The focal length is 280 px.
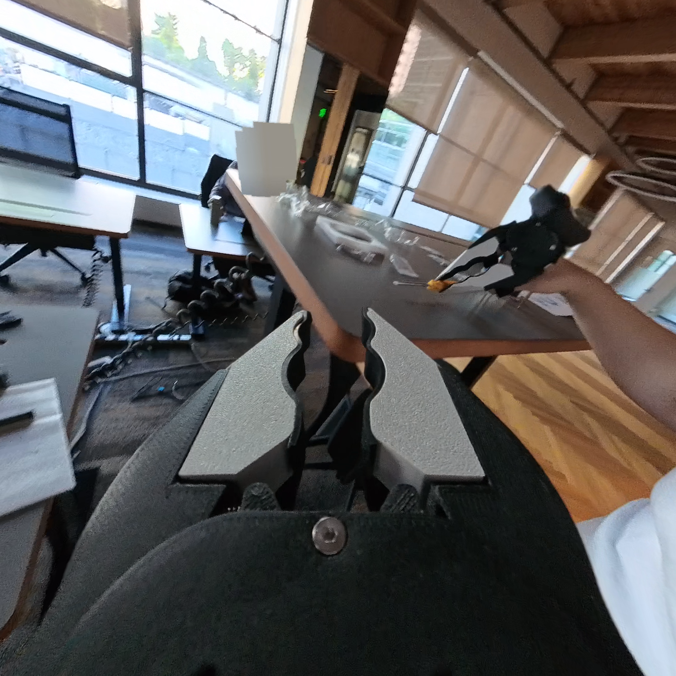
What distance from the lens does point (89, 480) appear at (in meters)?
1.063

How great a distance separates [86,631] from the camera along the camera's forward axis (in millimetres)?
41

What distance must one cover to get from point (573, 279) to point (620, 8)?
501.2 centimetres

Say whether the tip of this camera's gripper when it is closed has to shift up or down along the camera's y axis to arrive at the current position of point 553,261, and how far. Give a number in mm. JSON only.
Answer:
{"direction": "up", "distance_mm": 85}

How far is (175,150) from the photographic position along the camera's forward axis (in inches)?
117.69

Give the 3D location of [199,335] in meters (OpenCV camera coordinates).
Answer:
(-0.929, -0.018, 1.902)

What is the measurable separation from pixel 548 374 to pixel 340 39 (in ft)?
13.678

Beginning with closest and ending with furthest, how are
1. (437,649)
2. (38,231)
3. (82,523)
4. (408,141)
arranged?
(437,649)
(82,523)
(38,231)
(408,141)

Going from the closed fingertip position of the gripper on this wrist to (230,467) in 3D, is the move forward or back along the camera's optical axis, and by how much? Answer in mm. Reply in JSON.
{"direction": "back", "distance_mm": 87}

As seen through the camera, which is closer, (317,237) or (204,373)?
(317,237)

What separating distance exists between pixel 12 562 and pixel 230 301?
199.4 centimetres

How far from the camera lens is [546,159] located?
4916 mm

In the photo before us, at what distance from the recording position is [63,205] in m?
1.359

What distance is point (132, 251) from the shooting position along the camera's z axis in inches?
99.48

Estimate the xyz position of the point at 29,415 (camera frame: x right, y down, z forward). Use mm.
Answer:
(-586, 148, 538)

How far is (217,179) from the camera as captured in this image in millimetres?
2274

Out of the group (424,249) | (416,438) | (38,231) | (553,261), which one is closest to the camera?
(416,438)

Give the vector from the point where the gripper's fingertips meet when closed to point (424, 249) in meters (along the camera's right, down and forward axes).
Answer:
(0.231, -0.220, 0.600)

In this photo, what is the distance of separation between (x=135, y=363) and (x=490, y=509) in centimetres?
193.1

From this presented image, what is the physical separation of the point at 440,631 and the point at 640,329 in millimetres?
519

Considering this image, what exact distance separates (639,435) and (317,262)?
408.2 cm

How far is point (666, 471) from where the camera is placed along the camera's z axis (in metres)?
2.454

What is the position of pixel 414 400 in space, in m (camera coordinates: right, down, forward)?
(0.022, 0.018, 0.082)

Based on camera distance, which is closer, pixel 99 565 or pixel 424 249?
pixel 99 565

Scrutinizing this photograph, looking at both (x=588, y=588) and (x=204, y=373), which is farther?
(x=204, y=373)

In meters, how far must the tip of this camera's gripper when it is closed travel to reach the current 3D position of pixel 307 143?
3.513

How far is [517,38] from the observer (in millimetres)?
3336
